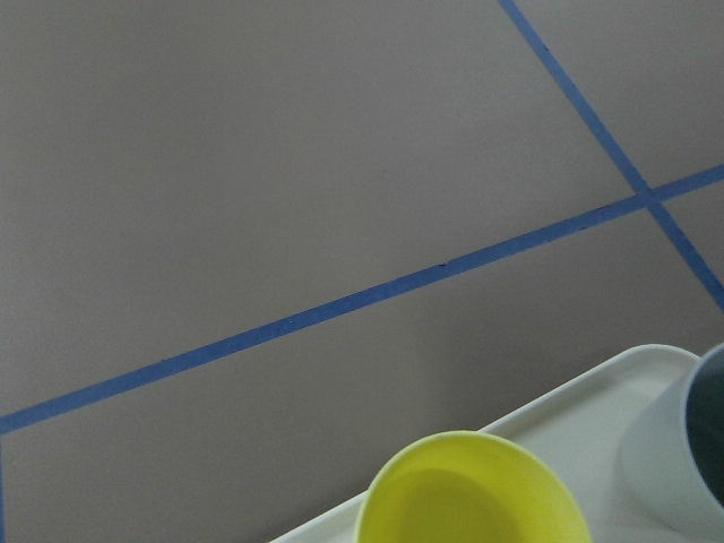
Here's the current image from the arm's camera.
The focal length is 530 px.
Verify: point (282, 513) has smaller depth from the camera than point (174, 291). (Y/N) Y
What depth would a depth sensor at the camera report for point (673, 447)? approximately 19.4 cm
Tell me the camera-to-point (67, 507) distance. approximately 26.4 cm
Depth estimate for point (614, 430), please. approximately 26.2 cm
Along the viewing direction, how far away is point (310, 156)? approximately 34.9 cm
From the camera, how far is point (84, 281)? approximately 31.9 cm
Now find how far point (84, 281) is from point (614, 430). approximately 30.9 cm
